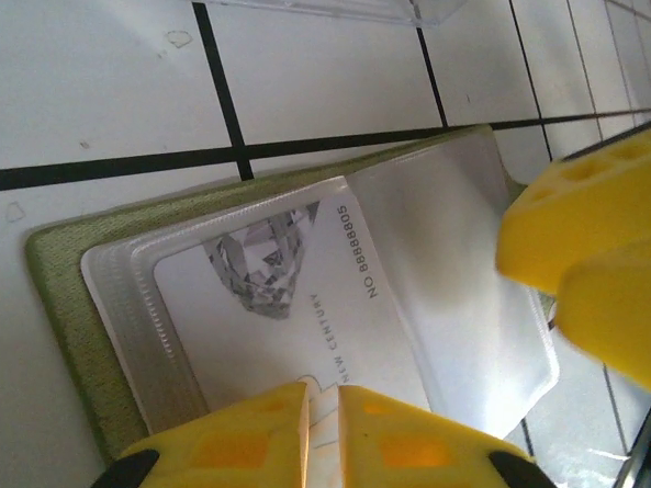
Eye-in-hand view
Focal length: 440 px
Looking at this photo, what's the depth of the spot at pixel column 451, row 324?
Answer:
That's 0.138 m.
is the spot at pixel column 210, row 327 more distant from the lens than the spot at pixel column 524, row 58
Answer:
No
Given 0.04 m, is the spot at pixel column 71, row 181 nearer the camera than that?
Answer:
No
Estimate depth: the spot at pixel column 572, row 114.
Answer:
Somewhere near 0.277 m.
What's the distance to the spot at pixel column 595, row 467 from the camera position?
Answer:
About 0.221 m.
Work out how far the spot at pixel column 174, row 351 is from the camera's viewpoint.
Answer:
It's about 0.087 m away.
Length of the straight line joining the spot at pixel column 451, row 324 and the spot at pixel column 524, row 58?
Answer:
Roughly 0.179 m.
